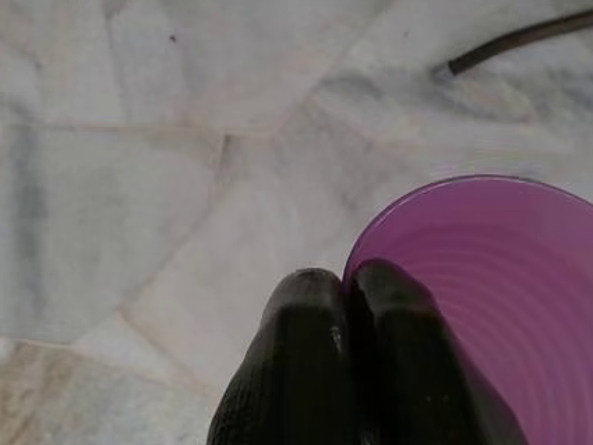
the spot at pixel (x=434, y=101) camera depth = 77 centimeters
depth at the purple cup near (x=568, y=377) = 12 centimeters
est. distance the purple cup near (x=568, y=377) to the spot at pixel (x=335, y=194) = 63 centimeters
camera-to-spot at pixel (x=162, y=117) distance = 82 centimeters
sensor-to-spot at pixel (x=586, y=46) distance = 77 centimeters
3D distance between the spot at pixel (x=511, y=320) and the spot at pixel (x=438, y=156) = 64 centimeters
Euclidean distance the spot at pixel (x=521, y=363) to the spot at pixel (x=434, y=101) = 69 centimeters
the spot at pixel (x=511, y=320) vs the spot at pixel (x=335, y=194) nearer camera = the spot at pixel (x=511, y=320)
